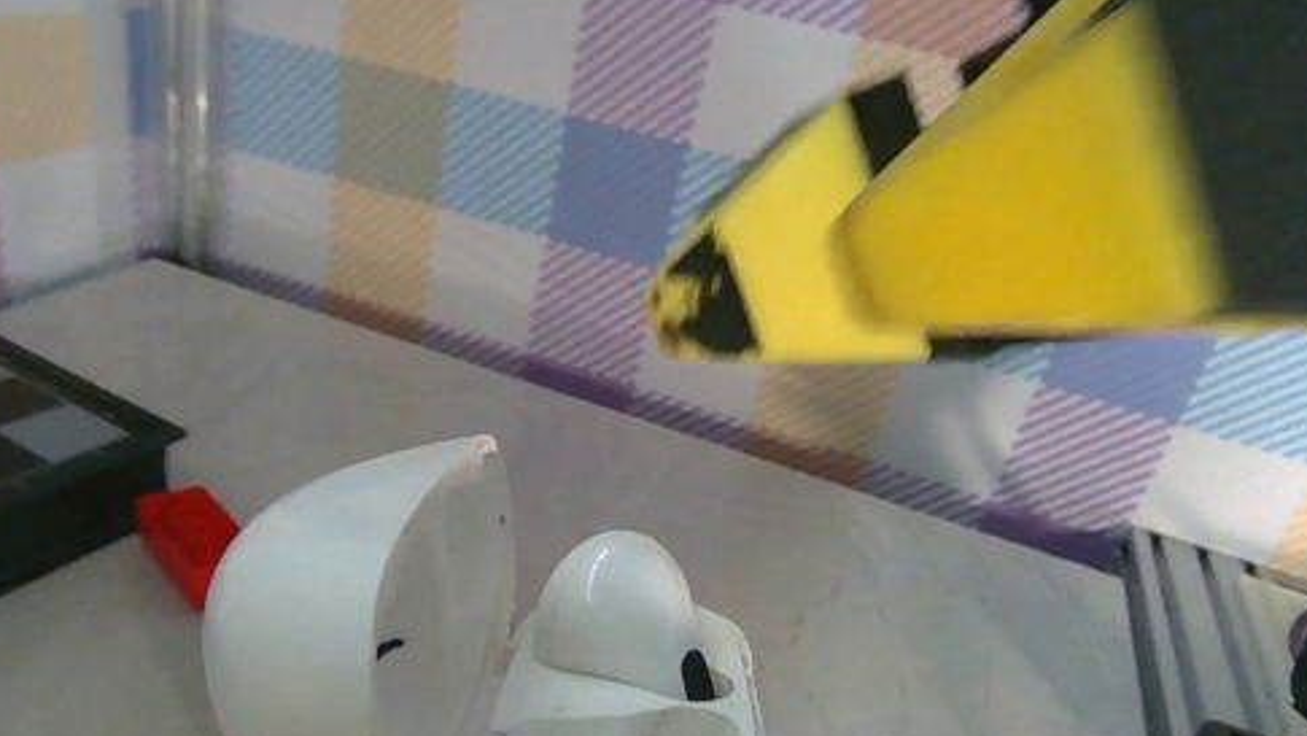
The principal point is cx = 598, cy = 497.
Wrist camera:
**Question:** Where would the white earbud be in the camera's coordinate system (x right, y down, z forward)? Give x, y, z in cm.
**Answer:** 0.1, 0.9, 7.9

